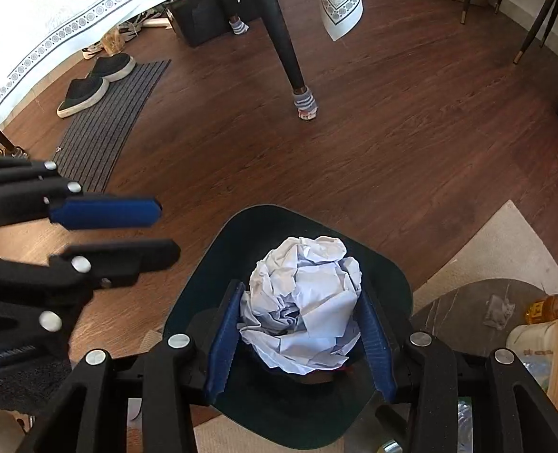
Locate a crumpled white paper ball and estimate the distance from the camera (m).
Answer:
[304,302], 0.096 m

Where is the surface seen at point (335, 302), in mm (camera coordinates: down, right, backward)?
(26, 19, -97)

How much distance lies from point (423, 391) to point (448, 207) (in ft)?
2.06

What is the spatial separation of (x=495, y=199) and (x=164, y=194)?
82.0 cm

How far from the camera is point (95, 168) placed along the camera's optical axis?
0.77 m

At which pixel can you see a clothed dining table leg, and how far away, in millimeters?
(286, 49), 522 millimeters

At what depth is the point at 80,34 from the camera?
24.5 centimetres

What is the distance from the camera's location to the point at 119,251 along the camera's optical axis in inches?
4.35

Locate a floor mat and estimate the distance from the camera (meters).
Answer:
(110, 115), 0.847 meters

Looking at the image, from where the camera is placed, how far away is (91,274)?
3.81 inches

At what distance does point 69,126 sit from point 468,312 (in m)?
1.33

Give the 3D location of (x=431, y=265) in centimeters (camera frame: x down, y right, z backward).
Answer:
(8.4, 31.1, -53.9)

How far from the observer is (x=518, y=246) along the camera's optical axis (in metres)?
0.51

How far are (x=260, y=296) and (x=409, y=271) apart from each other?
20.59 inches

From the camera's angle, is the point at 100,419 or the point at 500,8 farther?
the point at 500,8

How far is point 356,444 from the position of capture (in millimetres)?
333

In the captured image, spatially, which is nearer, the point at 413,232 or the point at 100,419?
the point at 100,419

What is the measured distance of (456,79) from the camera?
71.2cm

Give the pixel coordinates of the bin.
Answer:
[375, 277]

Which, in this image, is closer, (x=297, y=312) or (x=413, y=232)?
(x=297, y=312)

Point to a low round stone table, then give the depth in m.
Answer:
[466,305], 0.378 m

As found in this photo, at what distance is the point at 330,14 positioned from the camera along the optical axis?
1.216ft
